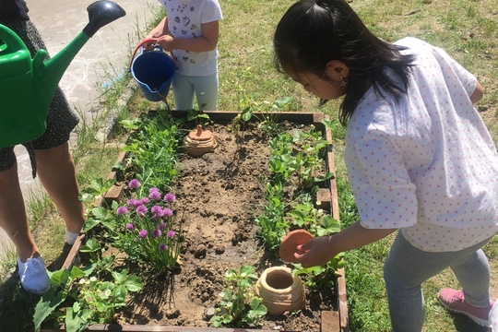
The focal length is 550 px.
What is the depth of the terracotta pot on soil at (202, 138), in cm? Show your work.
Edge pixels: (187, 153), (212, 132)
Actual size ≈ 17.8 cm
Size in pixels = sqrt((212 - 187)^2 + (153 - 132)^2) = 33 px
Depth = focal length * actual size / size in pixels = 550 * 17.8 / 33 = 296.7 cm
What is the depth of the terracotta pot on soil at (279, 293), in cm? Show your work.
Edge pixels: (254, 289), (304, 290)
Actual size ≈ 18.9 cm
Size in pixels = sqrt((304 - 254)^2 + (290 - 289)^2) = 50 px
Depth = focal length * actual size / size in pixels = 550 * 18.9 / 50 = 207.9 cm
